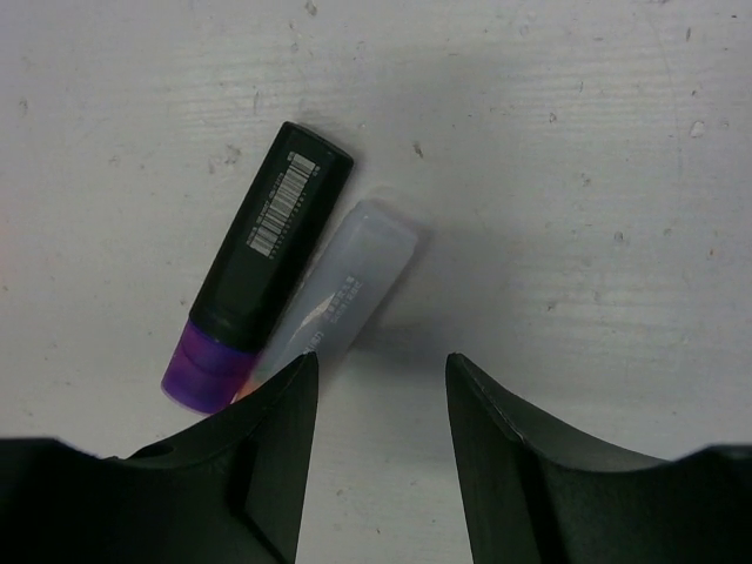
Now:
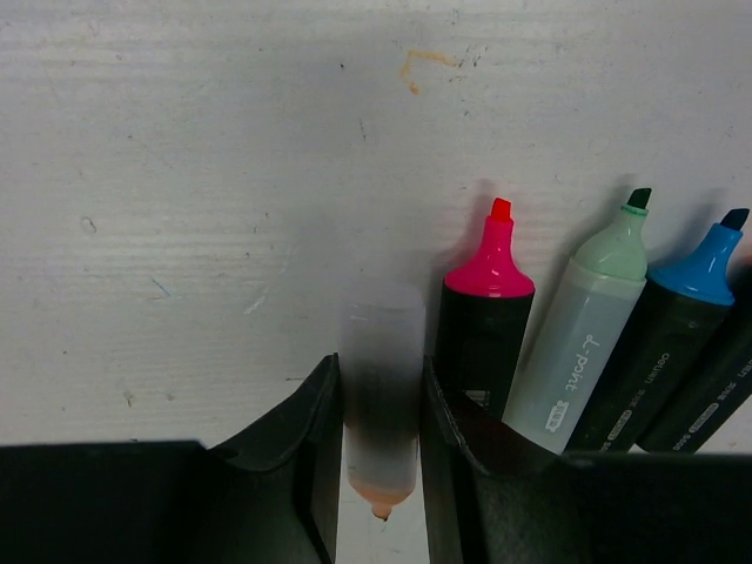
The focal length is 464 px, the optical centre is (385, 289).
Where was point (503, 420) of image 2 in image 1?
on the gripper
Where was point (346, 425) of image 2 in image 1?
on the gripper
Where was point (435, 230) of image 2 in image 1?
out of view
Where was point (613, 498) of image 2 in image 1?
on the gripper
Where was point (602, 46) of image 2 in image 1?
out of view
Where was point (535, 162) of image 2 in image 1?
out of view
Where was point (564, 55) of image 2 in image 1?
out of view
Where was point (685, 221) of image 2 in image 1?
out of view
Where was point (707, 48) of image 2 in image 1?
out of view
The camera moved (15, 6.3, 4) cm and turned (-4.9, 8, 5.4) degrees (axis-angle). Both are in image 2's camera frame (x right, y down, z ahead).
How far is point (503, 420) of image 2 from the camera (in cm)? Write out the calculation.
In image 1: it moves with the camera, so can't triangulate
Depth ~ 17.0 cm
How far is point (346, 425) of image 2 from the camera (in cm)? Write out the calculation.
In image 1: it moves with the camera, so can't triangulate
Depth ~ 13.9 cm
